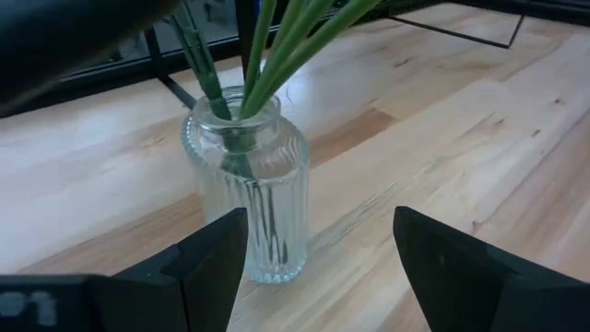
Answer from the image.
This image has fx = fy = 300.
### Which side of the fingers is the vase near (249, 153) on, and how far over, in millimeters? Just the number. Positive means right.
-28

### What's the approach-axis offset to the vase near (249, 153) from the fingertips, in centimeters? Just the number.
1.4

